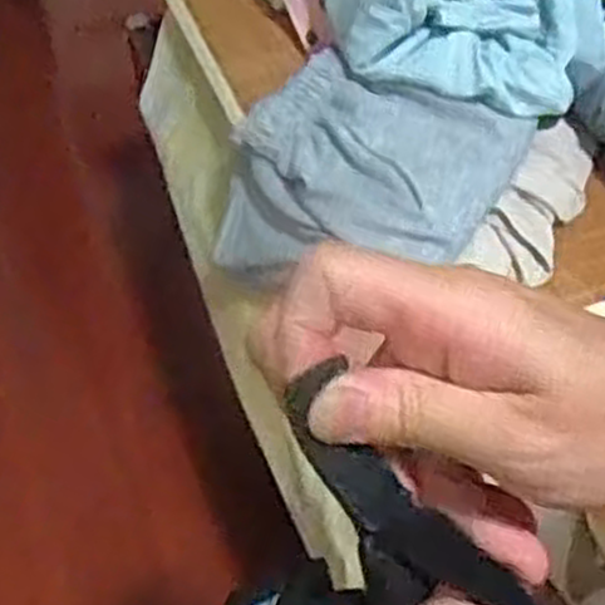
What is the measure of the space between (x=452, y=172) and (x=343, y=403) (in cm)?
49.1

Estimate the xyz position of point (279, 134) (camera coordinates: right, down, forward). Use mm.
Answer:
(-16, -127, 773)

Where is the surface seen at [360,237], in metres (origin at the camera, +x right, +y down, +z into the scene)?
(0.042, -0.046, 0.711)

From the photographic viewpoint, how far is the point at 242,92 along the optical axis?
894 mm

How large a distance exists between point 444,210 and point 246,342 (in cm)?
22.4

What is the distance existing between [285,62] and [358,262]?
0.679 m

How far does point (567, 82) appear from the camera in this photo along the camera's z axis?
31.08 inches

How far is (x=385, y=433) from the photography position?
0.267 m

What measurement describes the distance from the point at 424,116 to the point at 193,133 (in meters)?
0.269

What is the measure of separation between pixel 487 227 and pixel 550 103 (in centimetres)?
14.1

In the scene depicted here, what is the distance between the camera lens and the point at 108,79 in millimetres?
1846

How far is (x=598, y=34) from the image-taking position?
0.817 m

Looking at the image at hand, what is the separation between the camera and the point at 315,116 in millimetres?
773

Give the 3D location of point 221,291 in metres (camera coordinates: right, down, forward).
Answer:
(-0.066, -0.008, 0.848)

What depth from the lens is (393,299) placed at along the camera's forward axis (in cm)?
26.2

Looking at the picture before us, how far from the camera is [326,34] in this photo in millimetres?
881

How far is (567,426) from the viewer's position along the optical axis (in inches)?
9.90
